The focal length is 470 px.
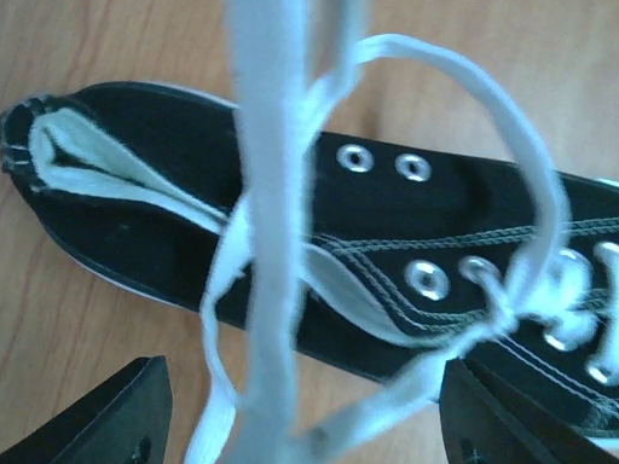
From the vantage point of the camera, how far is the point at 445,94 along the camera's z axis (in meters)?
0.17

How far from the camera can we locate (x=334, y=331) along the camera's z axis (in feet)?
0.43

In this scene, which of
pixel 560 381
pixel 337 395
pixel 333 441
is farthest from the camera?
pixel 337 395

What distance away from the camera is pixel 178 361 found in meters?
0.16

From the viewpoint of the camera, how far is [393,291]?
11.8 centimetres

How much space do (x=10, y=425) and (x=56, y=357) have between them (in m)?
0.03

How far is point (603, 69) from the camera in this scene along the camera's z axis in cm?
18.4

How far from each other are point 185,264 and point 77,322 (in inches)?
2.19

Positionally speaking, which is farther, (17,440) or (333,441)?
(17,440)

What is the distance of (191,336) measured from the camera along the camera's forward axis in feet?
0.53

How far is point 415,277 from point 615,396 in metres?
0.08

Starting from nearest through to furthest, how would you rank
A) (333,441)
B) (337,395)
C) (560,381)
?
(333,441) → (560,381) → (337,395)

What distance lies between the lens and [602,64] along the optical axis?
184 mm

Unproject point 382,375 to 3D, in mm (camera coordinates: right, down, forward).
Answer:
(20, 39, 130)

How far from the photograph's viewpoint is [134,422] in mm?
82

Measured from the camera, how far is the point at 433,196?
0.13m

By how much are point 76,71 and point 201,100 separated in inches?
2.22

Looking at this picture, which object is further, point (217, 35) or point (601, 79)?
point (601, 79)

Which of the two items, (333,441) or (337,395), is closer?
(333,441)

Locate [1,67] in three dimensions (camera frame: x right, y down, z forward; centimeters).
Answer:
(-10.1, -5.4, 15.0)

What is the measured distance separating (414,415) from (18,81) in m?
0.18

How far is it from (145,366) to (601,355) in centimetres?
13.3

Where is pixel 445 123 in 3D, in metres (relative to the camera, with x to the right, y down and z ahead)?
(0.050, -0.040, 0.174)
